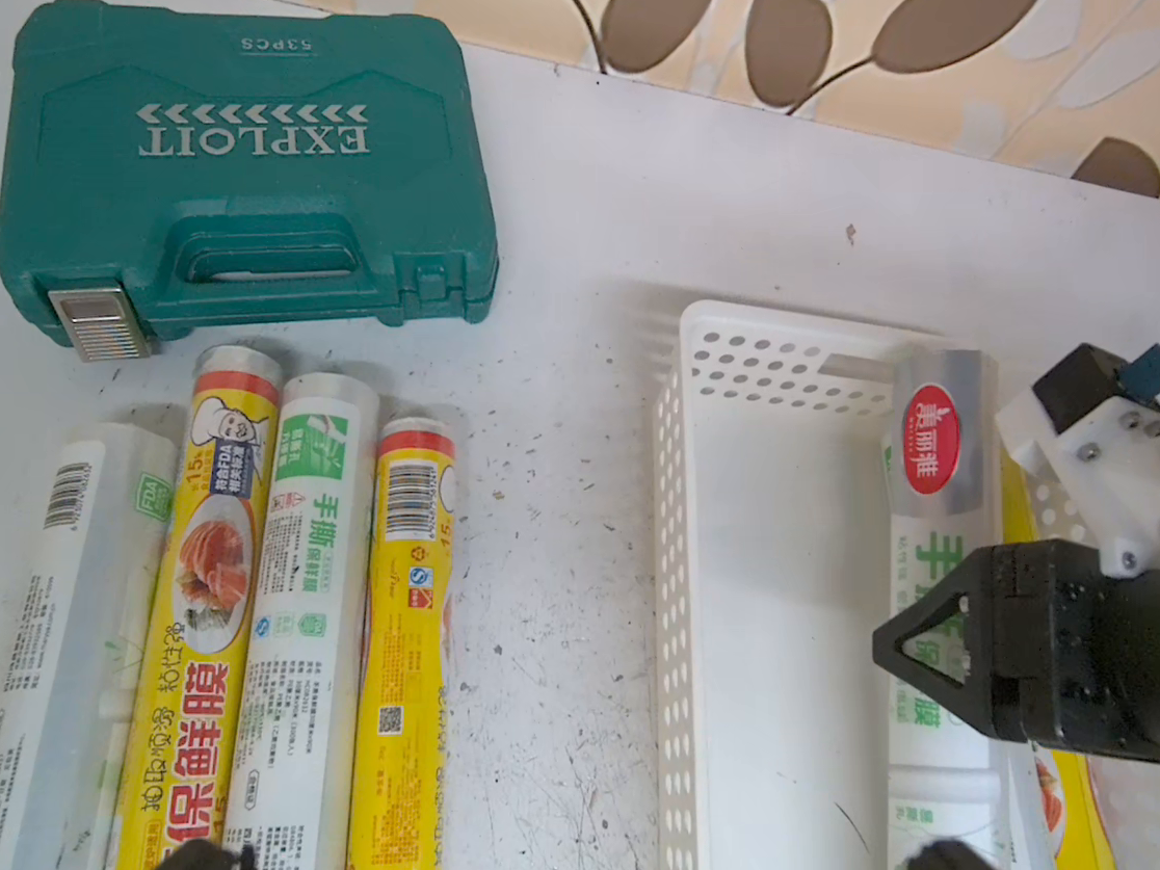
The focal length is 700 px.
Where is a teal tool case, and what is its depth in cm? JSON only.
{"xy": [242, 173], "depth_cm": 37.1}
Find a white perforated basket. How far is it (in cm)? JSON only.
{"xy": [782, 679], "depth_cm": 38.4}
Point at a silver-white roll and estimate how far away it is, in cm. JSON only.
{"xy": [929, 464], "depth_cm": 32.3}
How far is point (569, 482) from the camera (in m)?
0.403
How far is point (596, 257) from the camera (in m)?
0.470
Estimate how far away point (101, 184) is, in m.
0.351
